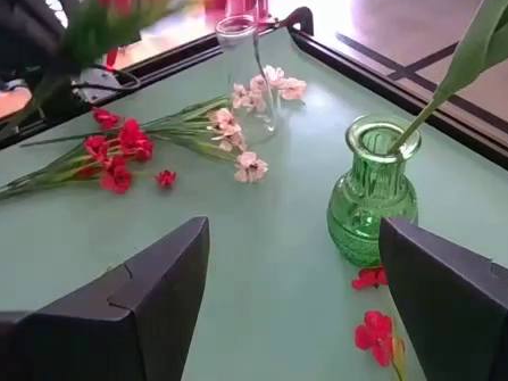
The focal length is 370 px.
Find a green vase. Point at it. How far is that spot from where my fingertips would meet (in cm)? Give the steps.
Where the fingertips would meet: pixel (304, 236), depth ~ 10.9 cm
Green vase: pixel (372, 200), depth ~ 27.2 cm
Ahead = object depth - fingertip depth = 27.2 - 10.9 = 16.3 cm
Right of the fingertips ~ 6.5 cm
Down from the fingertips ~ 0.2 cm
Total distance = sqrt(ahead**2 + right**2 + down**2) = sqrt(16.3**2 + 6.5**2 + 0.2**2) = 17.5 cm
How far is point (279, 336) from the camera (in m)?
0.293
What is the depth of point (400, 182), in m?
0.270
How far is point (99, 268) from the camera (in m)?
0.355
